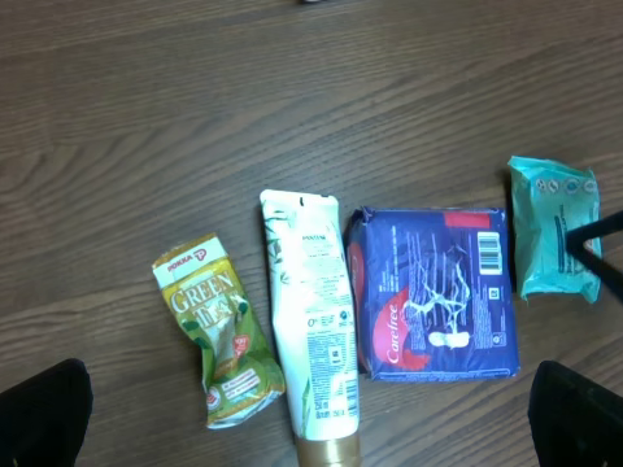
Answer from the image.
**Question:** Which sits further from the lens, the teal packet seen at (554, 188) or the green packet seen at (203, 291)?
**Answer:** the teal packet

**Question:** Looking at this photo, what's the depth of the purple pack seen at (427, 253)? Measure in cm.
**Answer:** 31.3 centimeters

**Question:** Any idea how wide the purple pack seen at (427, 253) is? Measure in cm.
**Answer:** 11.8 centimeters

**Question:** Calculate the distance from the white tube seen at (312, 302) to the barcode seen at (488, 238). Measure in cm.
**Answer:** 14.3 centimeters

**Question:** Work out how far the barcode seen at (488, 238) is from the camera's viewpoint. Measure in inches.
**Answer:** 12.6 inches

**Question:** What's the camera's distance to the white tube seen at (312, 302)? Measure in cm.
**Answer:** 31.8 centimeters

